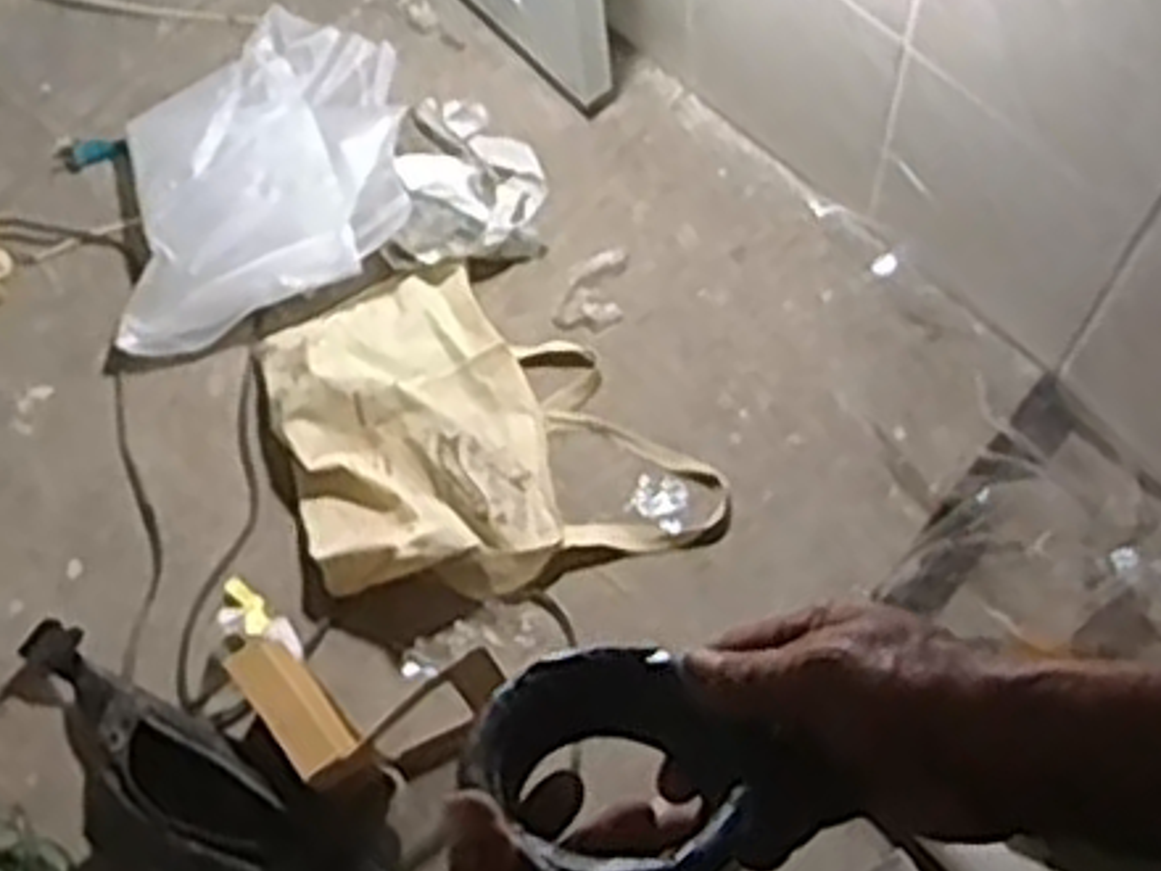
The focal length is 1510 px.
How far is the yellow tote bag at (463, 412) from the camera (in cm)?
146.5
